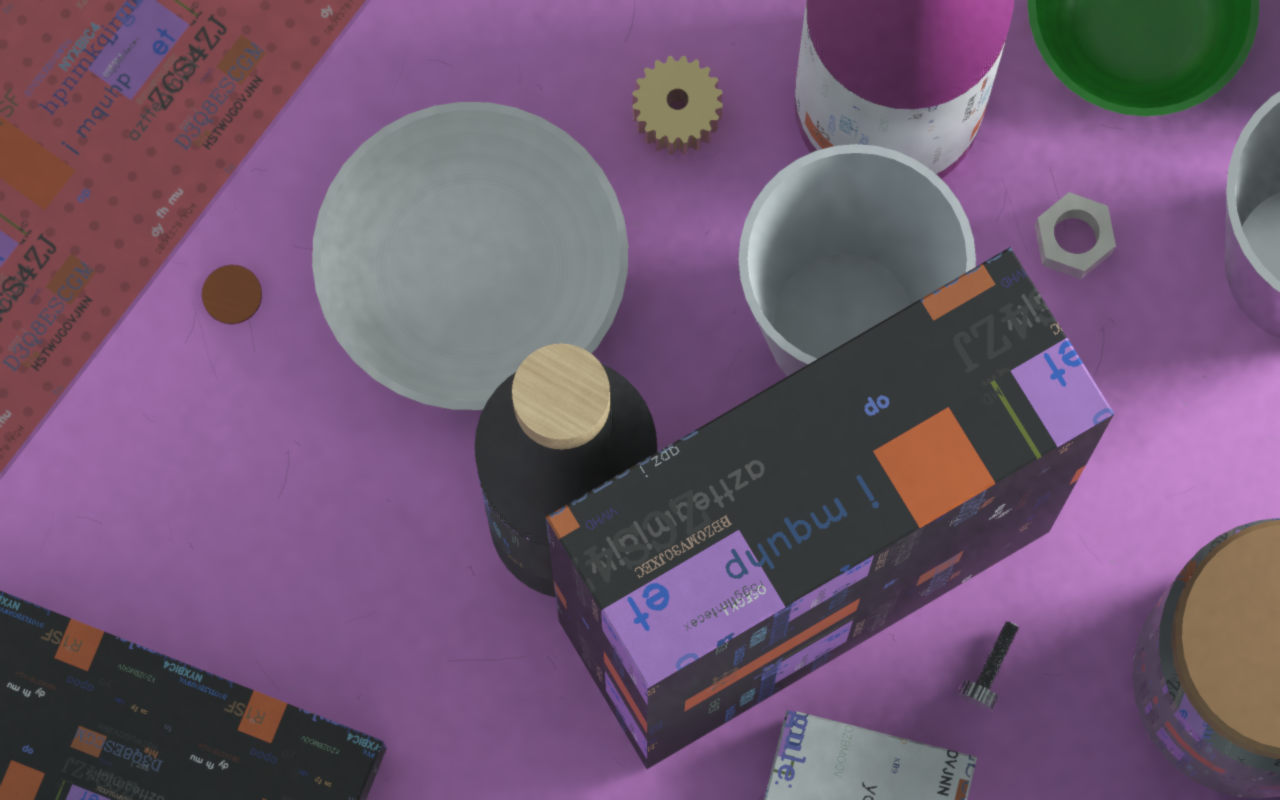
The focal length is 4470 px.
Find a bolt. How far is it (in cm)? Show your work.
Location: (989, 671)
Opposite edges: (974, 703), (1014, 623)
Size in the image = sqrt((1014 - 974)^2 + (703 - 623)^2) = 89 px
Physical size ≈ 3.3 cm
Depth = focal length * physical size / size in the image = 4470 * 3.3 / 89 = 165.7 cm
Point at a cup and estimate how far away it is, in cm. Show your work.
Location: (847, 247)
Opposite edges: (745, 295), (941, 180)
Size in the image = sqrt((941 - 745)^2 + (295 - 180)^2) = 227 px
Physical size ≈ 7.7 cm
Depth = focal length * physical size / size in the image = 4470 * 7.7 / 227 = 151.6 cm
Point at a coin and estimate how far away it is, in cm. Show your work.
Location: (231, 294)
Opposite edges: (202, 294), (261, 294)
Size in the image = 261 - 202 = 59 px
Physical size ≈ 2.1 cm
Depth = focal length * physical size / size in the image = 4470 * 2.1 / 59 = 159.1 cm
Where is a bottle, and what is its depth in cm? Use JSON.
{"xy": [553, 449], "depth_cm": 139.2}
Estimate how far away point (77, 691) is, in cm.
156.5
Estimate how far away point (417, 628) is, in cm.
159.2
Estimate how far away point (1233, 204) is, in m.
1.513
